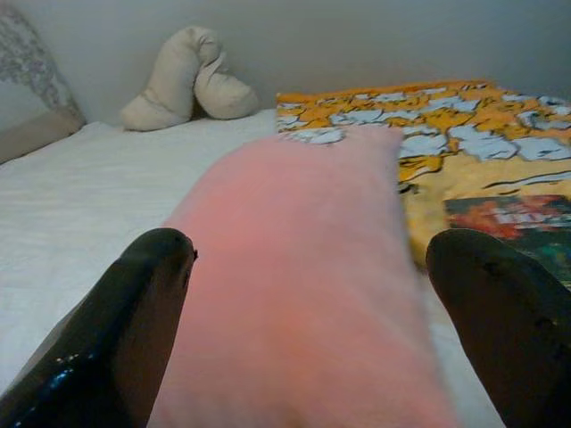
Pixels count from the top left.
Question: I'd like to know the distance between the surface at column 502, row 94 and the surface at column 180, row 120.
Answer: 103.0 centimeters.

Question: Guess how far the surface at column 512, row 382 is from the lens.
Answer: 7.2 centimeters.

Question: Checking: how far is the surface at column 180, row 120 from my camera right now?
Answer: 126.7 centimeters.

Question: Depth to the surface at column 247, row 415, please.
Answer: 17.9 centimeters.

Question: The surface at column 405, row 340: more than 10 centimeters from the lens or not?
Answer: Yes.

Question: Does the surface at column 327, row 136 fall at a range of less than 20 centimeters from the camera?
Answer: No.

